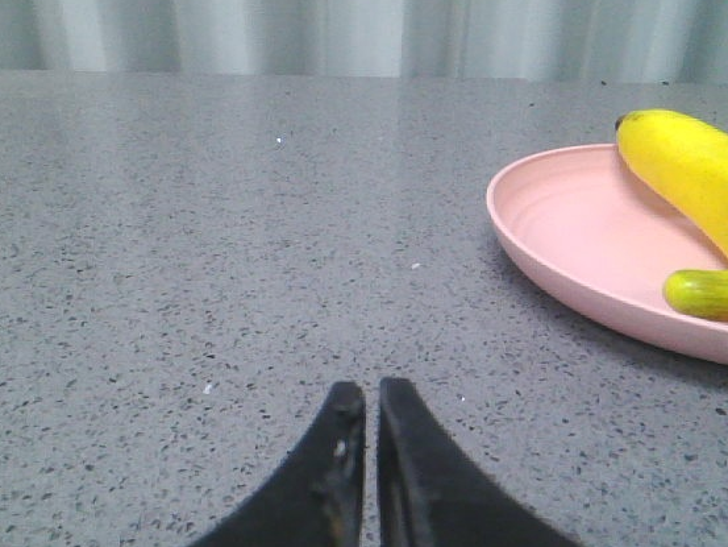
Horizontally, the gripper falls on this side of the banana seen at (720, 194) in the photo: left
Left/right direction to push the banana seen at (720, 194) to the pink plate seen at (579, 239): left.
